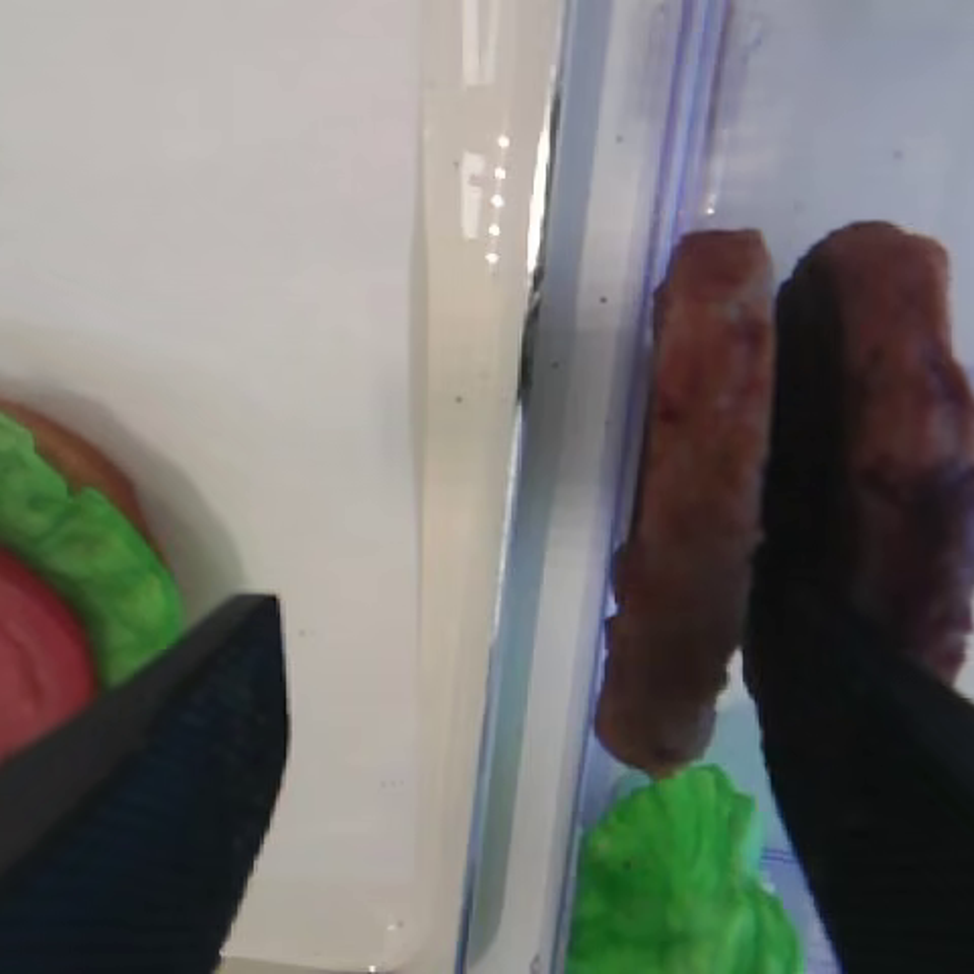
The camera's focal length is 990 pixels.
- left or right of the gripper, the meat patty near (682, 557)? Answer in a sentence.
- In the photo, the meat patty near (682, 557) is found to the right of the gripper.
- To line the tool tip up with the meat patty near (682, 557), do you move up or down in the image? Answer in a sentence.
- For pointing at the meat patty near (682, 557), the required shift in the wrist image is up.
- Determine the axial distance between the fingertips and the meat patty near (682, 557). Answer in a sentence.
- Projected onto the approach axis, the distance from the fingertips to the meat patty near (682, 557) comes to 6 mm.
